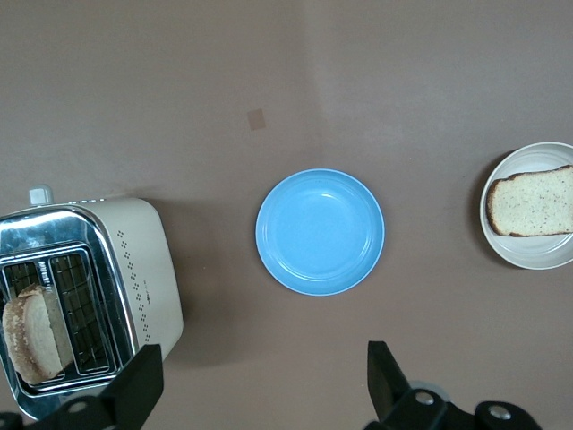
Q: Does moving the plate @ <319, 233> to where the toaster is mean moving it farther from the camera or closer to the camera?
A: closer
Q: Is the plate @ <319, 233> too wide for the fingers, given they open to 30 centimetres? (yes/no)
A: no
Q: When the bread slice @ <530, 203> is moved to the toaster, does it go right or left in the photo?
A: left
